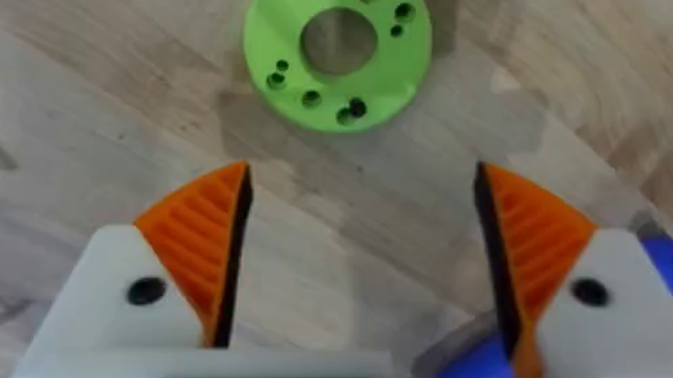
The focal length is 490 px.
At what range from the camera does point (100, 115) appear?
264mm

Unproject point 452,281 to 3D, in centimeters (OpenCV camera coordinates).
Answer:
(7.9, 6.3, 33.3)

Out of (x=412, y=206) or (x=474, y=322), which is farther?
(x=474, y=322)

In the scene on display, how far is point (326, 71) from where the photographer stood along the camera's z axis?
25.2 cm

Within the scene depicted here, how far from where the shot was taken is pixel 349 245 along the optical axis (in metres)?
0.315

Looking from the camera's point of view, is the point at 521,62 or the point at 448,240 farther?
the point at 448,240

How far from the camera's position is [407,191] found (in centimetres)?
29.5

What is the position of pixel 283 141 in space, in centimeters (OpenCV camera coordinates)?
(-2.9, -2.6, 27.6)

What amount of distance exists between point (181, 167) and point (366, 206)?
0.110m

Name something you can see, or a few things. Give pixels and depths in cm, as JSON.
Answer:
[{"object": "disc", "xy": [337, 38], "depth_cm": 24.5}]

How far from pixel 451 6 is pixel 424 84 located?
4.2 centimetres

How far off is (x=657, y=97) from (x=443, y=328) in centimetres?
20.5

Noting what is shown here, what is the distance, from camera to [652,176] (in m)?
0.295

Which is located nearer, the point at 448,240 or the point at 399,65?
the point at 399,65

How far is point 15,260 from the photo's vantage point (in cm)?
31.1

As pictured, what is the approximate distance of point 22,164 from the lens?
10.95 inches

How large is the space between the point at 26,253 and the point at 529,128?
30.8 cm

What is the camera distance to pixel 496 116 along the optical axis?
272 mm
